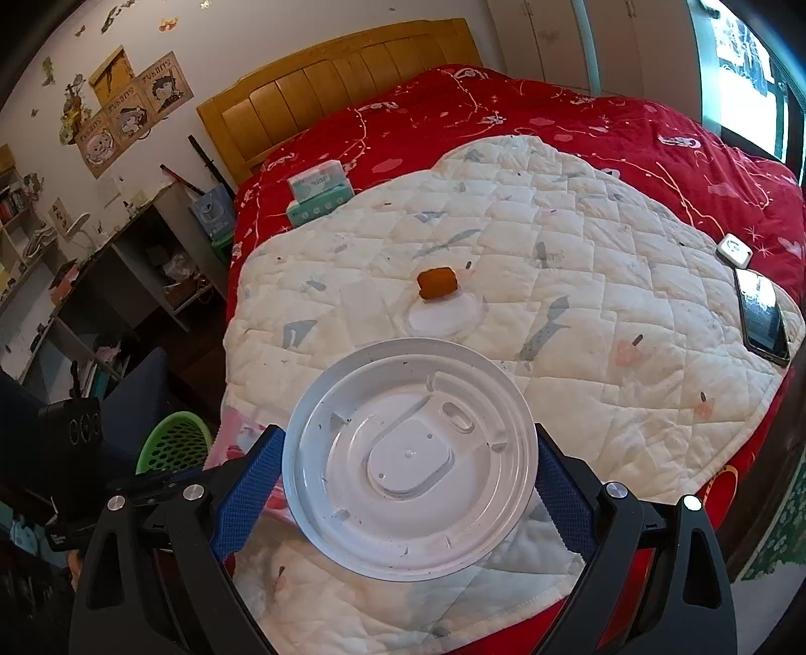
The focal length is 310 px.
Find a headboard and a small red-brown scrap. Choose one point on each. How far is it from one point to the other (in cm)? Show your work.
Headboard: at (278, 101), depth: about 122.1 cm
Small red-brown scrap: at (438, 282), depth: about 34.2 cm
Offset in the image plane: about 146.2 cm
Depth offset = 122.1 - 34.2 = 87.9 cm
Total distance = sqrt(offset in the image plane^2 + depth offset^2) = sqrt(146.2^2 + 87.9^2) = 170.6 cm
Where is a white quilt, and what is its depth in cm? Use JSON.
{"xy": [611, 315], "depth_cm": 24.0}
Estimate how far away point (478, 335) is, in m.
0.295
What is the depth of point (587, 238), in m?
0.343
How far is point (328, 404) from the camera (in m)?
0.122
